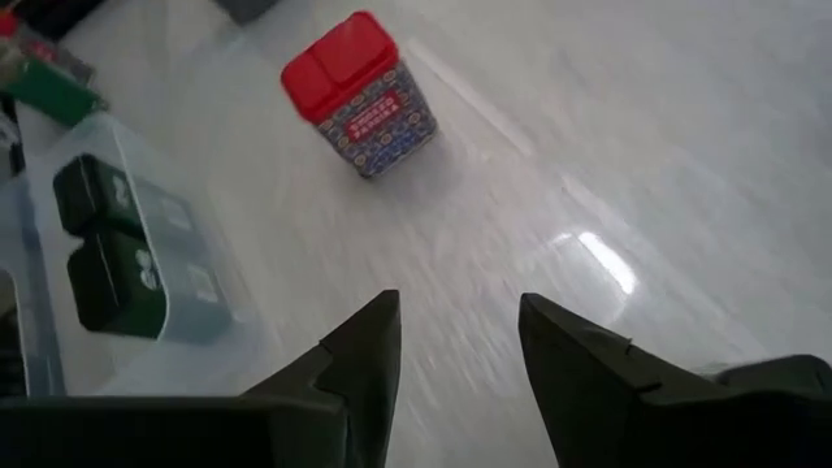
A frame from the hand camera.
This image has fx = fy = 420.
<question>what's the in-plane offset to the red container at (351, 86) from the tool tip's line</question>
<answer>Left: 2.0 inches, up: 2.0 inches.</answer>
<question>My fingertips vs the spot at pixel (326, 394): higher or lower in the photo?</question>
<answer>Higher.</answer>
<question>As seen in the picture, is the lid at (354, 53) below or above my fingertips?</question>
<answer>Above.</answer>
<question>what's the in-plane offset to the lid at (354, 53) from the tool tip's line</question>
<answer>Left: 1.9 inches, up: 2.7 inches.</answer>
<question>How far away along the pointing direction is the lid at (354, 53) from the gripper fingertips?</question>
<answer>6.0 inches.</answer>
